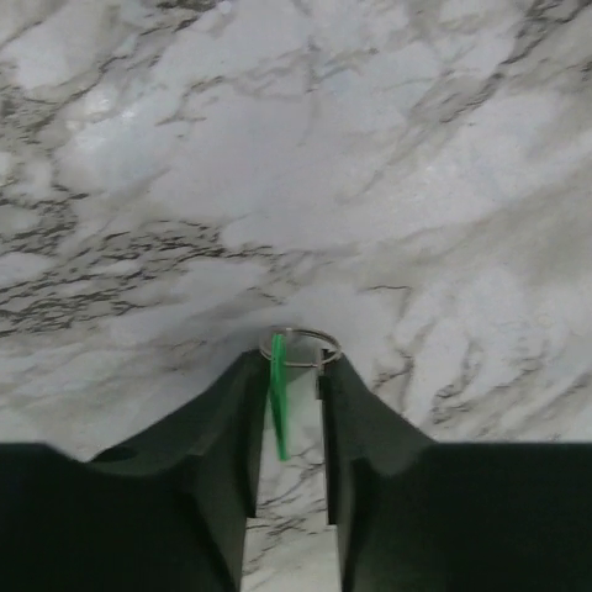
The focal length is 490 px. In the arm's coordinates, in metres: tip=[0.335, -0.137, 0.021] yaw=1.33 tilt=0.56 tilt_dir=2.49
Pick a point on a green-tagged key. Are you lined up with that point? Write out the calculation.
Green-tagged key: at (278, 401)
Going straight down, the gripper lands at: (289, 355)
Offset right in the picture ~ -0.005 m
Offset up in the picture ~ -0.013 m
Picture right, in the arm's axes = (cos(yaw), sin(yaw)) = (cos(1.33), sin(1.33)) = (0.238, 0.971)
Picture up, in the arm's axes = (-sin(yaw), cos(yaw)) = (-0.971, 0.238)
Move = offset right * picture right + offset up * picture up = -0.005 * (0.238, 0.971) + (-0.013) * (-0.971, 0.238) = (0.011, -0.008) m
Goal = tip + move = (0.335, -0.137) + (0.011, -0.008) = (0.346, -0.145) m
Length of the move = sqrt(0.011**2 + (-0.008)**2) = 0.014 m
Lined up (within 0.02 m)? 0.014 < 0.02, so yes
